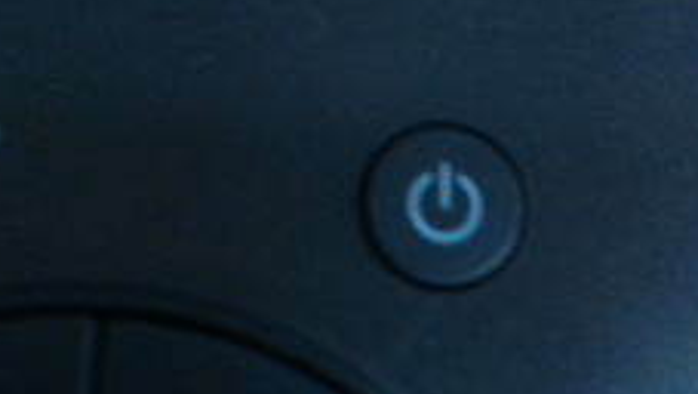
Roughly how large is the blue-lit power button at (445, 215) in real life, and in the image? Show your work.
True span ≈ 1.2 cm
Edge pixels: (445, 127), (445, 284)
Apparent span = 284 - 127 = 157 px
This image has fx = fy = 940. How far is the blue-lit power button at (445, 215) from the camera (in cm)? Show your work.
Distance from the camera = focal length * true span / apparent span = 940 * 1.2 / 157 = 7.2 cm
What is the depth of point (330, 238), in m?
0.066
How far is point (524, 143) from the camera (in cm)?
7.0
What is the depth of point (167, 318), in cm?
6.3
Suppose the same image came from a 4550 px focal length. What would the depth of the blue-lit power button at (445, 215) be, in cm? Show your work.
Distance from the camera = focal length * true span / apparent span = 4550 * 1.2 / 157 = 34.8 cm
